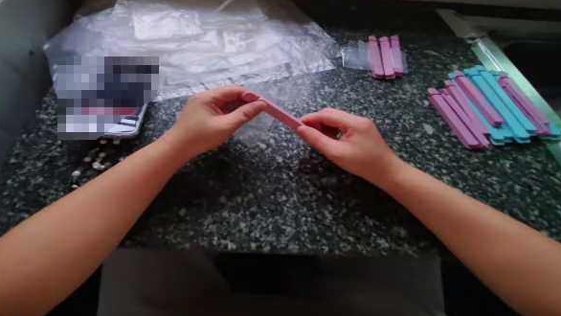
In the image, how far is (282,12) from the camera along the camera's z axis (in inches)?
19.47

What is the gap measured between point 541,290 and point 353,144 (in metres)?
0.195

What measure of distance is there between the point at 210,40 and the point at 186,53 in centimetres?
5.2

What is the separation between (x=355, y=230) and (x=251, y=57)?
1.050 feet

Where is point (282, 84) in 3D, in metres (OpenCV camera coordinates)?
(0.005, -0.139, 0.422)

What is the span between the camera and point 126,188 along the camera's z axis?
0.261 metres

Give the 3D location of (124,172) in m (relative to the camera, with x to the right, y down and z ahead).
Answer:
(-0.137, 0.016, 0.268)

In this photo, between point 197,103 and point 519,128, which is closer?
point 197,103

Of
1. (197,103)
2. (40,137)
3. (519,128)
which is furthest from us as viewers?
(519,128)

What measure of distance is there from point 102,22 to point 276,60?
29.6cm

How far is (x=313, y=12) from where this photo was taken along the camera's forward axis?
0.515 m

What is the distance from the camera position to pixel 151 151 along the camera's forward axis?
27.7cm

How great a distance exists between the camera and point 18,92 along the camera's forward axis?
0.375 m

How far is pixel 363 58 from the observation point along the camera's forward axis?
46.7 centimetres

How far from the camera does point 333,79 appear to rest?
0.443 m

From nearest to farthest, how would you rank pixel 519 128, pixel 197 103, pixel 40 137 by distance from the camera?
1. pixel 197 103
2. pixel 40 137
3. pixel 519 128

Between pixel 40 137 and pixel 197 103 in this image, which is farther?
pixel 40 137

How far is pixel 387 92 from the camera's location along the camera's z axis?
448 millimetres

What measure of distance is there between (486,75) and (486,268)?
1.130 feet

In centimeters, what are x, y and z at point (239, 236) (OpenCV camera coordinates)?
(-4.2, 9.5, 33.3)

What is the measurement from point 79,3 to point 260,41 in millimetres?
365

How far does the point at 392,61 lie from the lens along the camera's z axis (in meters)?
0.459
